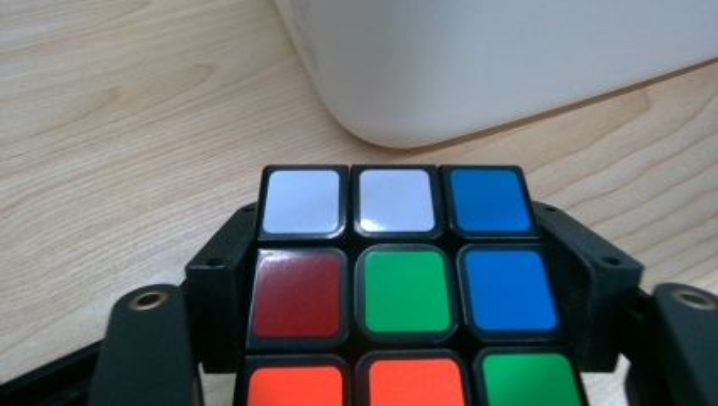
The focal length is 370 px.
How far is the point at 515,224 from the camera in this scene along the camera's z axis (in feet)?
0.263

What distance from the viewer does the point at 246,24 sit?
18.9 centimetres

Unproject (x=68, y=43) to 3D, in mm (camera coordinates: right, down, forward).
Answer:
(-142, -79, 179)

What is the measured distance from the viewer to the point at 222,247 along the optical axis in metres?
0.075

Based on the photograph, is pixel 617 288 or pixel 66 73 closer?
pixel 617 288

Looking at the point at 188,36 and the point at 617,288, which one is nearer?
the point at 617,288

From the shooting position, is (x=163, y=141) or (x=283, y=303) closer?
(x=283, y=303)

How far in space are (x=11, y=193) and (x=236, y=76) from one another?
0.098m

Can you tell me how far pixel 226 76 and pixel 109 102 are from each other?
0.169 feet

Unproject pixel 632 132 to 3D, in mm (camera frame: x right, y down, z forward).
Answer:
(121, -31, 161)

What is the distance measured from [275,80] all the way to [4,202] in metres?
0.114

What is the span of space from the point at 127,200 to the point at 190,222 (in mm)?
27

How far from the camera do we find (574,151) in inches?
6.09

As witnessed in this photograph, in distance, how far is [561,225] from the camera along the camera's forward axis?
81mm

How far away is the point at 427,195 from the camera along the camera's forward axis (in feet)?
0.279

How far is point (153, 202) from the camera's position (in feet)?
0.451

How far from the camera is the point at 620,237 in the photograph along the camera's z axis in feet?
0.445

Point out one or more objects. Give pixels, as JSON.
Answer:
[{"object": "cube", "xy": [398, 286]}]
